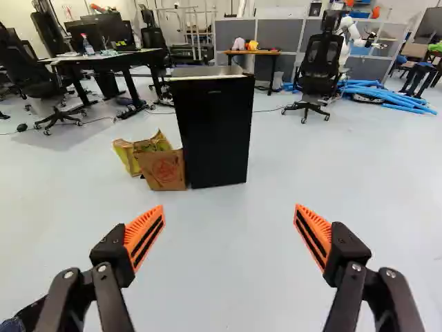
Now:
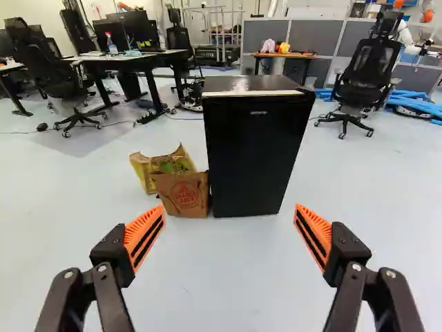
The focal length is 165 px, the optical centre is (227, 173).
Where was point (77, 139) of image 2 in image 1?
[58, 136]
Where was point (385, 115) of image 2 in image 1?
[343, 102]
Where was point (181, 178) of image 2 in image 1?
[161, 156]
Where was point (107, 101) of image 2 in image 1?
[85, 100]
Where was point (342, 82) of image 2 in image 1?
[300, 74]
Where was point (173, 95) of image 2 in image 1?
[151, 92]
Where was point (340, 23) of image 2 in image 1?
[300, 22]
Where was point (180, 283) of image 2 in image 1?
[164, 236]
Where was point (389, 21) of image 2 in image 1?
[331, 18]
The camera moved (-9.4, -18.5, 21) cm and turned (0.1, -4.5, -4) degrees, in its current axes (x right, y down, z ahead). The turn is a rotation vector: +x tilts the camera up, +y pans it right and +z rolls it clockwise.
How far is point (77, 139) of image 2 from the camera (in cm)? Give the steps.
Match in image 1: (58, 136)
Lens distortion: too large to triangulate
Depth by eye ≈ 194.9 cm
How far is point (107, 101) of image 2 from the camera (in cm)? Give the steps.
Match in image 1: (85, 100)
Lens distortion: small
Corrected for the turn = (85, 100) rotated by (-0.1, 4.5, 4) degrees = (111, 96)
Disparity in y = 96 − 101 = -5 px, too small to triangulate
Depth by eye ≈ 270.0 cm
